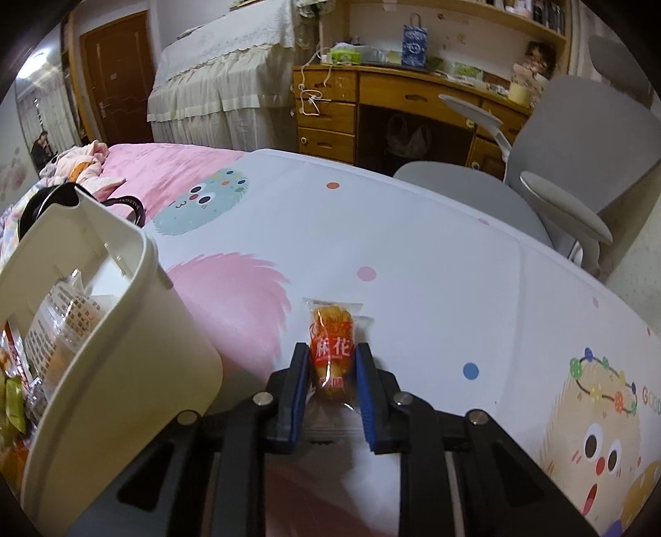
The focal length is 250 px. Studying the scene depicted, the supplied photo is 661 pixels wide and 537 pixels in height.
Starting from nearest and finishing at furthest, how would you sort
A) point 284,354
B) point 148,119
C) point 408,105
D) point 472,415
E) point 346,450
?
point 472,415 < point 346,450 < point 284,354 < point 408,105 < point 148,119

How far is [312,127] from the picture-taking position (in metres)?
1.033

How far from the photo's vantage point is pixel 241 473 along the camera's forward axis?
0.046 m

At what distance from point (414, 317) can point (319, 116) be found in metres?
1.151

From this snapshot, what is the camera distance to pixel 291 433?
66 millimetres

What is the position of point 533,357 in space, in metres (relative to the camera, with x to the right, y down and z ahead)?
(0.129, 0.047, 0.119)

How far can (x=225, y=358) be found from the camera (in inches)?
5.05

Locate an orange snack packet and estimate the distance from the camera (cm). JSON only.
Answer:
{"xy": [332, 322], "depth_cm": 12.2}

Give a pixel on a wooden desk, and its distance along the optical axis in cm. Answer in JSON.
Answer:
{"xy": [393, 95], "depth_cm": 75.8}

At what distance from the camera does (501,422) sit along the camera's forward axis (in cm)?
9.9

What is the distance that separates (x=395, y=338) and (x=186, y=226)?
20.2 cm

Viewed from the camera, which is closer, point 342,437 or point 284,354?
point 342,437

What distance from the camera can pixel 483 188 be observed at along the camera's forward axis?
58.7 cm

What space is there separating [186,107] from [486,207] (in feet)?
5.687

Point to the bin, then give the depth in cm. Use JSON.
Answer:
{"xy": [123, 330], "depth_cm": 4.5}

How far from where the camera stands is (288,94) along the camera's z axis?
987mm

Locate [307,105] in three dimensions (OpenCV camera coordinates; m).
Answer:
(-0.109, -0.822, 0.944)

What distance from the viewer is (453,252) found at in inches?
6.87

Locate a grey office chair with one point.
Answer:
[578, 165]

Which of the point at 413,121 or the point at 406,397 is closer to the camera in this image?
the point at 406,397

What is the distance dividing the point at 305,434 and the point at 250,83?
1345 millimetres
